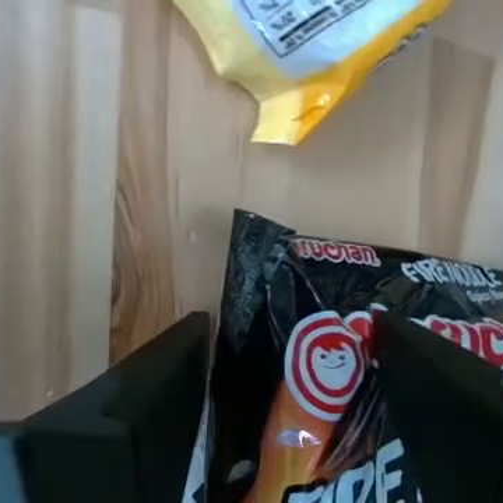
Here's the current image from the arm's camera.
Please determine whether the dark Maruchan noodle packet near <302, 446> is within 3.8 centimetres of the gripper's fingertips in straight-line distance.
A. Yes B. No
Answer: A
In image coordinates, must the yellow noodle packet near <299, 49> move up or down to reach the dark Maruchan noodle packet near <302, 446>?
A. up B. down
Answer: B
